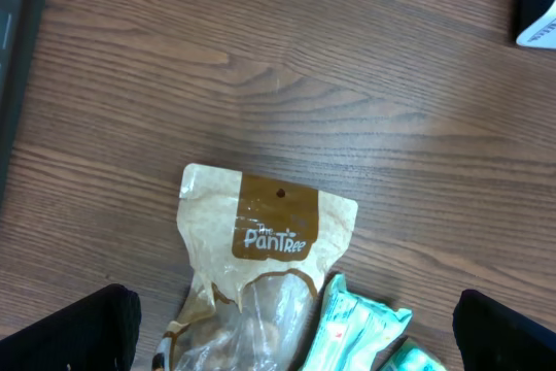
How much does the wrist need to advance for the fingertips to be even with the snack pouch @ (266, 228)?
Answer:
Around 5.6 in.
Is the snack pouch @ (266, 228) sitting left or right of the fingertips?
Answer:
Left.
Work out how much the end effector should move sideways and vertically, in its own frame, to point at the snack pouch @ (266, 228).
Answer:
Left by 0.8 in, then down by 2.6 in.
